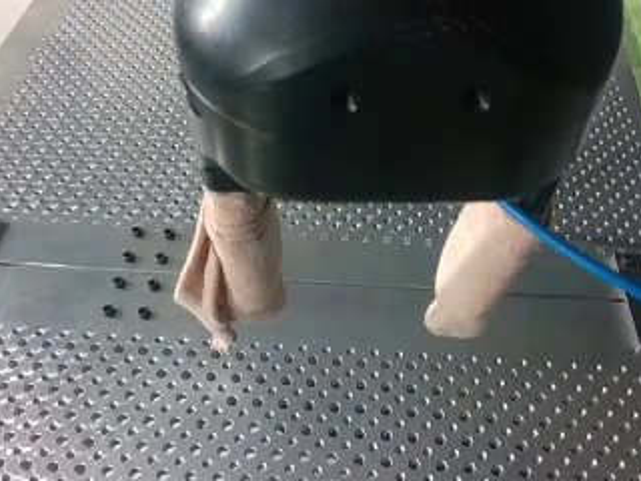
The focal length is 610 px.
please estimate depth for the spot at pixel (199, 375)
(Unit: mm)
485 mm.
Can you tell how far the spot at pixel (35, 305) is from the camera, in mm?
530 mm.
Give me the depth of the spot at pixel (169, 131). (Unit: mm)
682 mm.
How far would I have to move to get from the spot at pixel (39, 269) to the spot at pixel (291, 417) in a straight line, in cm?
27.3 cm.
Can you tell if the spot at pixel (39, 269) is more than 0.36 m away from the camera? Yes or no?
Yes.
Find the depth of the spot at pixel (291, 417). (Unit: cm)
46.1 cm.
